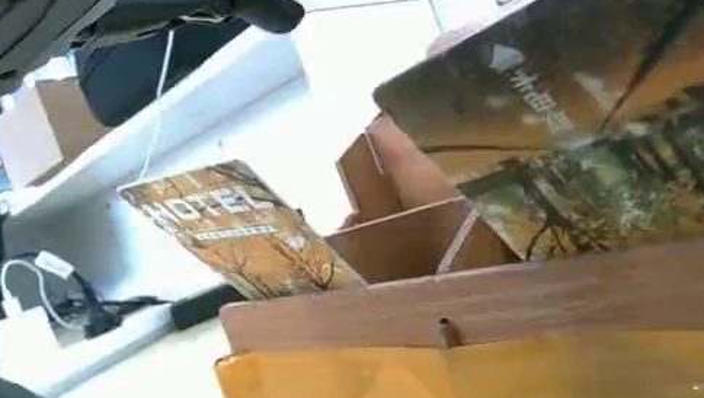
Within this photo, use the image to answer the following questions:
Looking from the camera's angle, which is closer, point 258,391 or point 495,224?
point 495,224

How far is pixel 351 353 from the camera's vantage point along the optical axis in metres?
0.158

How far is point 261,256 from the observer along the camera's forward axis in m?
0.168

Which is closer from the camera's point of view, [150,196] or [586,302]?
[586,302]

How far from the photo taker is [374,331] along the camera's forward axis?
150 millimetres

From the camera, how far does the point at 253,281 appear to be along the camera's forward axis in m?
0.181

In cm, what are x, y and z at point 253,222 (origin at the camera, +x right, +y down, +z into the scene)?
(-2.4, 0.6, 15.6)

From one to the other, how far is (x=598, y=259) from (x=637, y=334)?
0.56 inches

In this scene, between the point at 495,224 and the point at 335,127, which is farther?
the point at 335,127

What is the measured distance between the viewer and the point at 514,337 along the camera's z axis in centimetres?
12.3

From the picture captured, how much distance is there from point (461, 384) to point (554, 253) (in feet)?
0.126

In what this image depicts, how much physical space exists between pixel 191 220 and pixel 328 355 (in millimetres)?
51

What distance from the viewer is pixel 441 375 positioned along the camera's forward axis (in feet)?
0.454

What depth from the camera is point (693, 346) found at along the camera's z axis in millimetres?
99

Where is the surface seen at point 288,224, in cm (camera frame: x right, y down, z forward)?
(-1.5, 0.6, 14.9)

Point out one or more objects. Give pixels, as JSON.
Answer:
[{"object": "card", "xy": [613, 122]}, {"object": "box", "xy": [630, 283]}]

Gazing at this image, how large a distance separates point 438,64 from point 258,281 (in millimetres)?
103

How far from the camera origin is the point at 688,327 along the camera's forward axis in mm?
99
